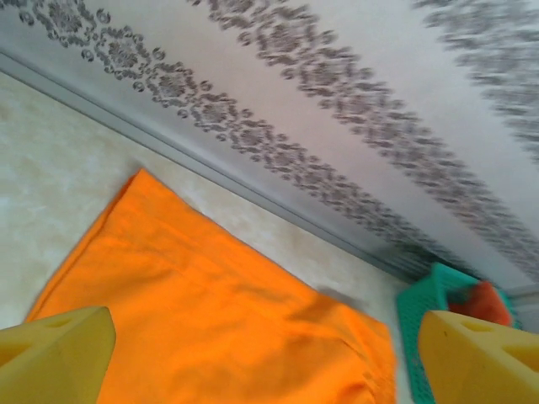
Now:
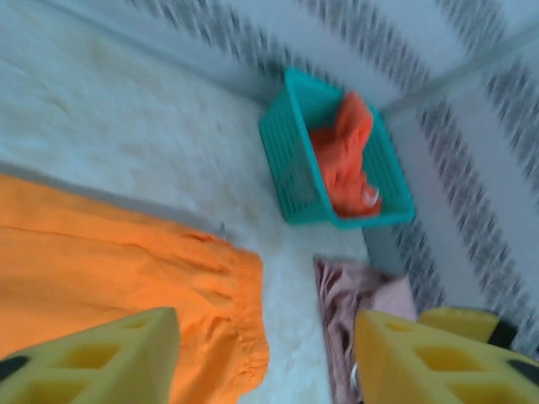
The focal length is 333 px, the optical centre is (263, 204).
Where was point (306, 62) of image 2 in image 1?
[445, 252]
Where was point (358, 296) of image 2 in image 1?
out of view
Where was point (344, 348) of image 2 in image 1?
out of view
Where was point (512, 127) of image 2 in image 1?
out of view
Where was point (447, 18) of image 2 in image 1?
out of view
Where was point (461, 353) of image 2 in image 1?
on the gripper
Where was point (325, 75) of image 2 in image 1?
[460, 261]
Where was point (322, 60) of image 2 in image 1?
[462, 252]
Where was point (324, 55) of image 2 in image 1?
[464, 249]
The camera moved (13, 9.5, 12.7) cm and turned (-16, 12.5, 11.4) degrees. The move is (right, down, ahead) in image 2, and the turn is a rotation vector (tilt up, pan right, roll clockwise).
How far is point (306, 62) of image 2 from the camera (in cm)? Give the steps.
In image 1: (445, 252)
Lens distortion: small
Without the rotation = (445, 252) rotated by (16, -12.5, -11.4) degrees = (358, 131)
Parallax in y = 131 − 62 = 69 px
Pixels from centre = 131 − 204 = -73 px
Depth = (focal length × move down − pixels from centre × move ahead) / parallax = (333 × 9.5 − (-73) × 12.7) / 69 = (3163.5 − (-927.1)) / 69 = 4090.6 / 69 = 59.3 cm
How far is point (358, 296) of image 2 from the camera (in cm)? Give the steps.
In image 1: out of view, so can't triangulate
Estimated depth ≈ 56.9 cm
